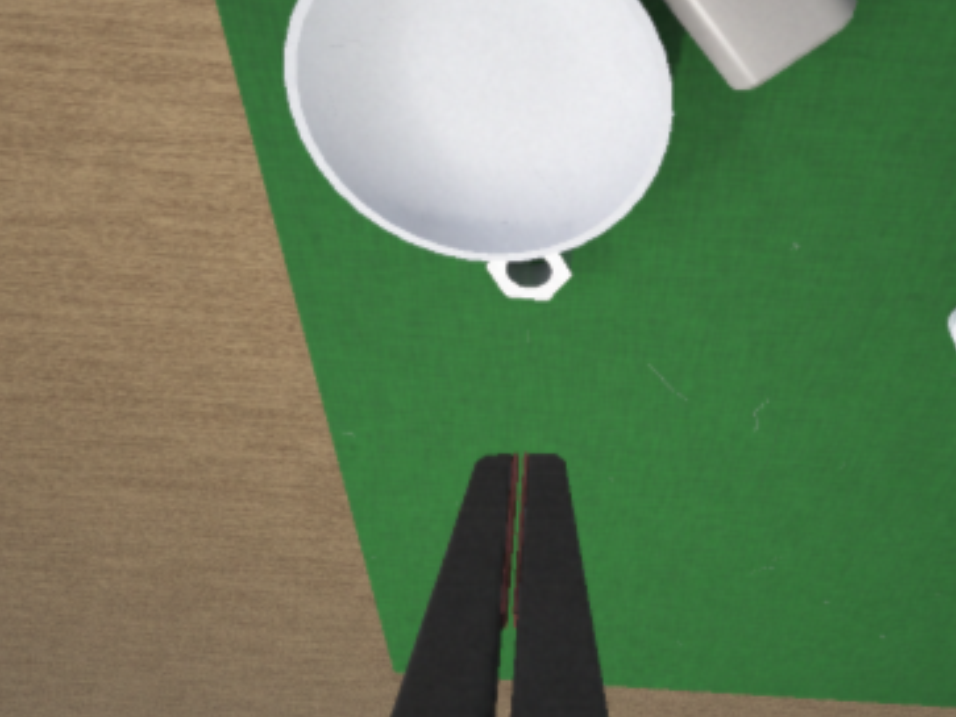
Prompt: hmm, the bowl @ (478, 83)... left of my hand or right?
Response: Left.

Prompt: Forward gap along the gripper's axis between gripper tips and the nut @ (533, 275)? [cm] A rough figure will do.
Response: Roughly 13 cm.

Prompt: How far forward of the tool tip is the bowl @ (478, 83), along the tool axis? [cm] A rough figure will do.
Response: Roughly 13 cm.

